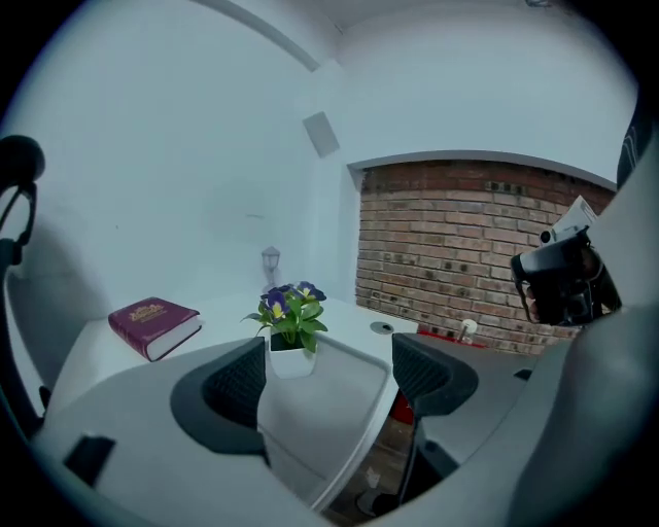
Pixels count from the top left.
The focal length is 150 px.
> Check whether the distance from the camera to pixel [238, 288] exceeds 400 millimetres.
Yes
> Check whether the distance from the camera to the pot at [291, 356] exceeds 100 millimetres.
Yes
> Check whether the distance from the camera to pixel [299, 251] exceeds 500 millimetres.
Yes
> Check whether the distance from the camera to pixel [322, 148] exceeds 2000 millimetres.
No
> Check whether the distance from the camera to pixel [460, 167] exceeds 1000 millimetres.
No
> Check whether the distance from the camera to pixel [300, 361] exceeds 100 millimetres.
Yes
